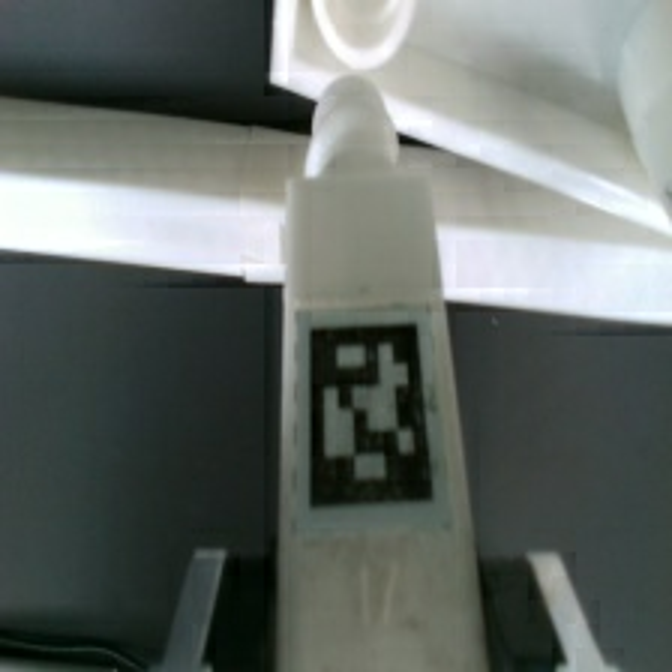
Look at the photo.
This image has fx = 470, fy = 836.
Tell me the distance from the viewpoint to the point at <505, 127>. Approx. 16.8 cm.
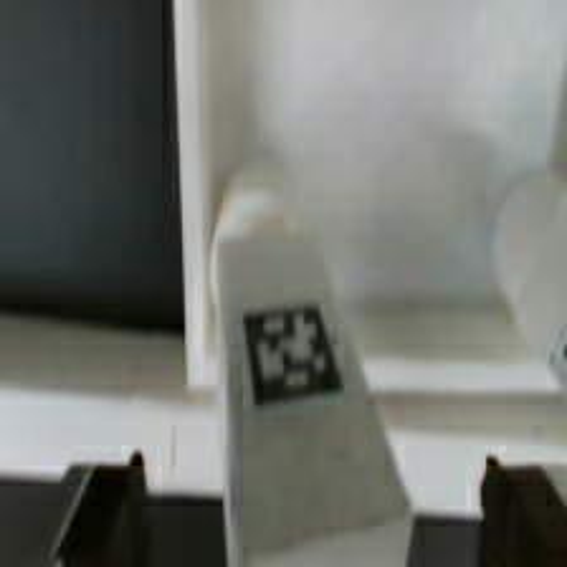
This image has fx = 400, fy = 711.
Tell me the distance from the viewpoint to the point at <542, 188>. Approx. 16.1 cm.
